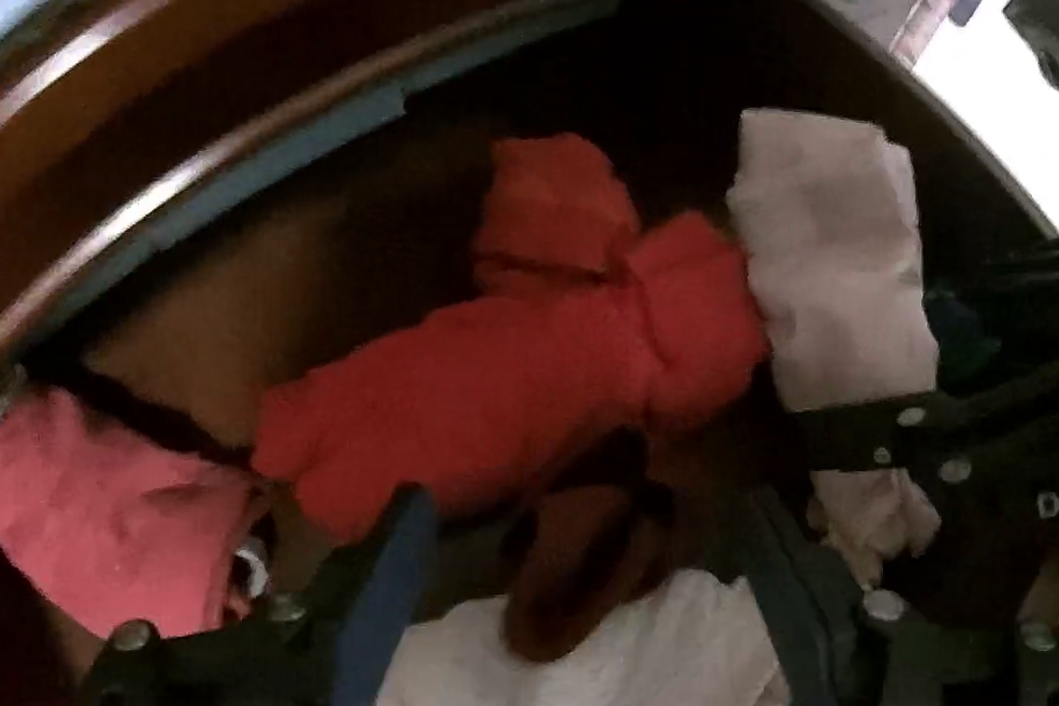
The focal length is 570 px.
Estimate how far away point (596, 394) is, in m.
0.14
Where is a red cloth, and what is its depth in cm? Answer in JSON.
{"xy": [472, 402], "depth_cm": 13.7}
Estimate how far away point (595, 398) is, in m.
0.14
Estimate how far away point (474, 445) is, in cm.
13.5
